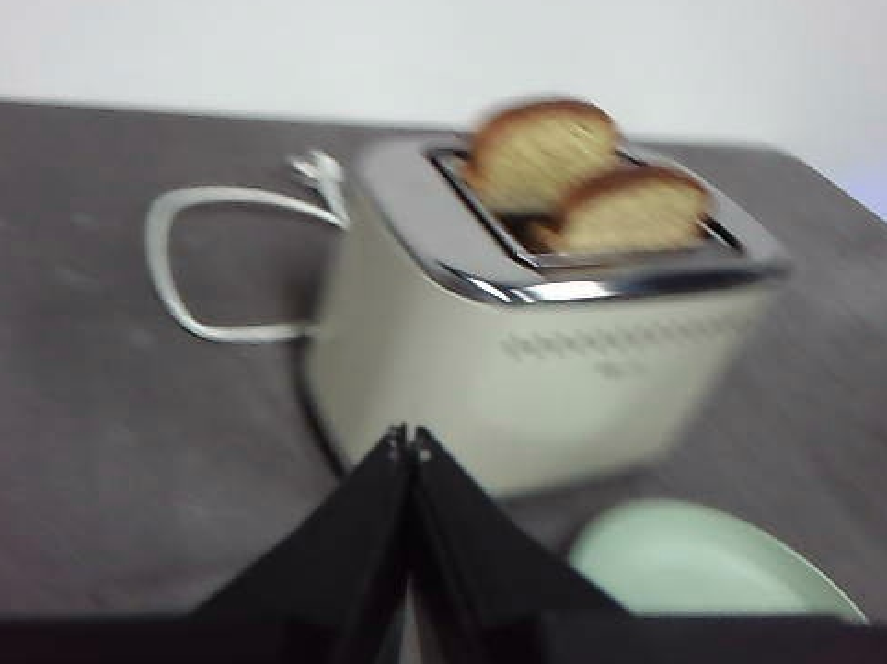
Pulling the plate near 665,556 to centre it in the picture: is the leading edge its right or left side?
left
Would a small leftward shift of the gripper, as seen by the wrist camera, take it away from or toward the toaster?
away from
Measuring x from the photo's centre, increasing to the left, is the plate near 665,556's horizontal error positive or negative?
negative
